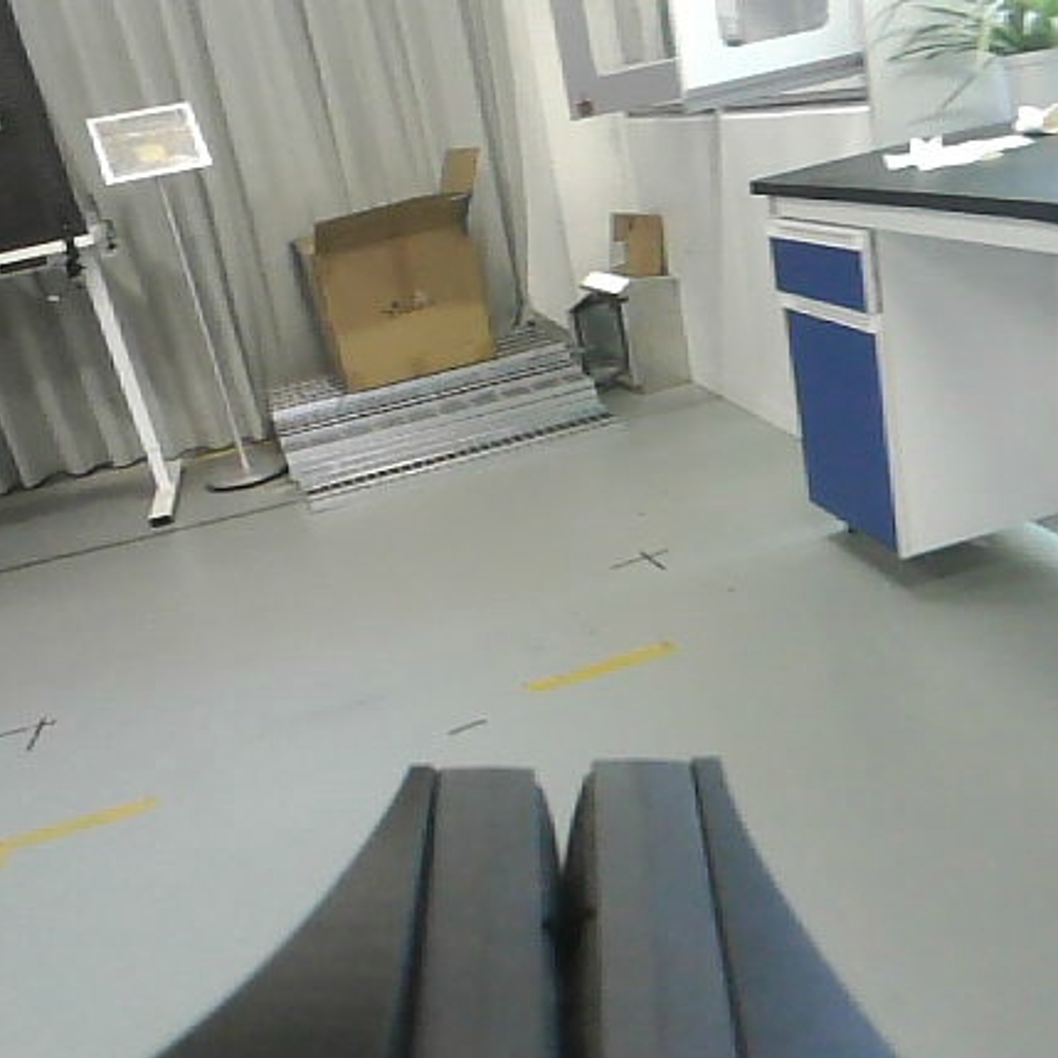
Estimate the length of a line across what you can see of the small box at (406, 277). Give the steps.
Actual size ≈ 53.1 cm
Opposite edges: (388, 204), (429, 372)
Size in the image = √((429 − 388)² + (372 − 204)²) = 173 px
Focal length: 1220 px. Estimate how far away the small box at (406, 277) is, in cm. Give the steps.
Distance from the camera = focal length × actual size ÷ size in the image = 1220 × 53.1 ÷ 173 = 374.5 cm
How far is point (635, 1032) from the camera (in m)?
0.081
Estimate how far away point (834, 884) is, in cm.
154.3
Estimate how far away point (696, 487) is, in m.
3.047
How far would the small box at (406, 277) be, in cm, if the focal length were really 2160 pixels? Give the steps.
Distance from the camera = focal length × actual size ÷ size in the image = 2160 × 53.1 ÷ 173 = 663.0 cm
